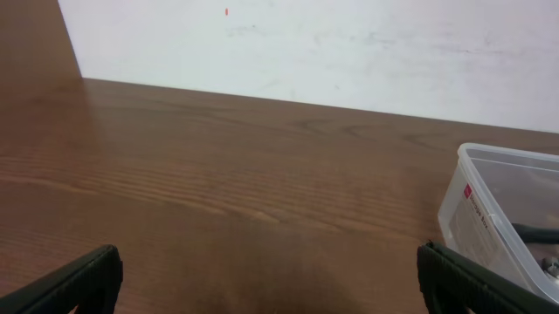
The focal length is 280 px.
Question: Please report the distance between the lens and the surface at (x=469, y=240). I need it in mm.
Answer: 255

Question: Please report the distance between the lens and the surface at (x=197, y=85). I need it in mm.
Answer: 627

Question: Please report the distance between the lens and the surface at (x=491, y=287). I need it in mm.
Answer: 63

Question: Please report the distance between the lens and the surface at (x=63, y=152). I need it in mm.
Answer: 418

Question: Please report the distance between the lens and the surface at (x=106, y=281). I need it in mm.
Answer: 79

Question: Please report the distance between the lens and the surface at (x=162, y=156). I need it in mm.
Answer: 426

